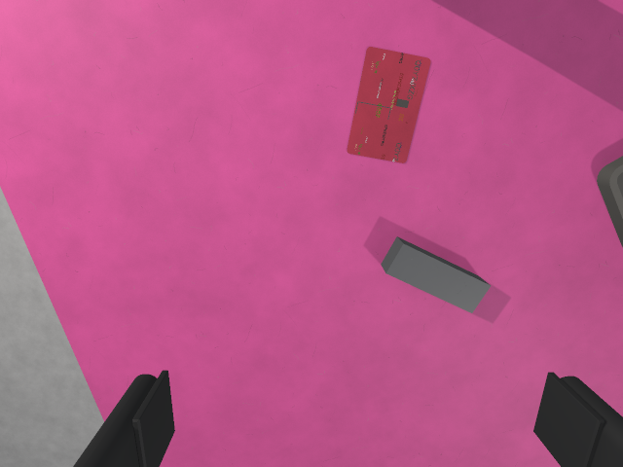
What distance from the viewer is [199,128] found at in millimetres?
290

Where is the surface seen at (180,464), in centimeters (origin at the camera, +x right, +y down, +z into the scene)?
(-15.2, 26.8, 39.1)

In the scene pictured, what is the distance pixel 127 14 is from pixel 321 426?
43.5cm

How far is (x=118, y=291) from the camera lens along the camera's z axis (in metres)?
0.331

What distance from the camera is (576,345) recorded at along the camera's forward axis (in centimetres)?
35.5

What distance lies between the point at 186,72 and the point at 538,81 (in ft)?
0.964

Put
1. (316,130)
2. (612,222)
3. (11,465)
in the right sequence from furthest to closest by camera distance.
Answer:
(11,465)
(612,222)
(316,130)

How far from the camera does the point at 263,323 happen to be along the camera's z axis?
13.48 inches

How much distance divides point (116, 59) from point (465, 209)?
0.327 m

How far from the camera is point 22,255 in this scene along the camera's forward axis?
3.730ft

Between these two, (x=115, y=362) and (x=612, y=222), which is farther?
(x=115, y=362)

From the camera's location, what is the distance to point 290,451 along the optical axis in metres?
0.388

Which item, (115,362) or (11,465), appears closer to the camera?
(115,362)

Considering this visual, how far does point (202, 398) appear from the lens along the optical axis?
36.6 centimetres

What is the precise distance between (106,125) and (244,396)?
0.298 meters

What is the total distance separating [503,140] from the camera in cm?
29.6

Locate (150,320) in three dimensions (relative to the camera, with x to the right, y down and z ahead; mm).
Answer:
(-162, 88, 340)
